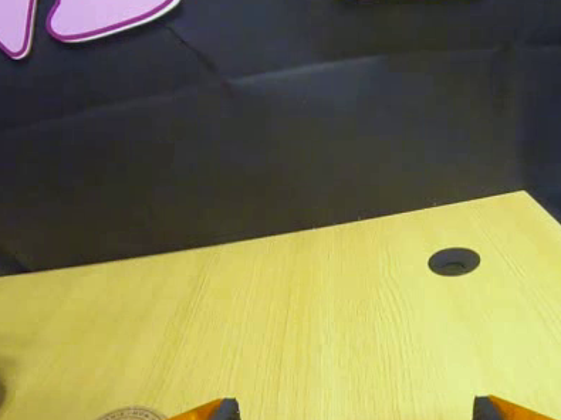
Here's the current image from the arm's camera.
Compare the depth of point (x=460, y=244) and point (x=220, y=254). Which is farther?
point (x=220, y=254)
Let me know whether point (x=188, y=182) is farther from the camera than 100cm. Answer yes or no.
no
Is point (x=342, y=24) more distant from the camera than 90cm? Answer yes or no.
no
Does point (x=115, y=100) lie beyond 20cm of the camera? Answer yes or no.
yes
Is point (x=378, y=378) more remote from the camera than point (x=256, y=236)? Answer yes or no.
no
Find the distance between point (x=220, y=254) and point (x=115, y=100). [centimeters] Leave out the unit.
24.6
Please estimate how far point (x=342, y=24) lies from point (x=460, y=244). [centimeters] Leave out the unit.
28.2
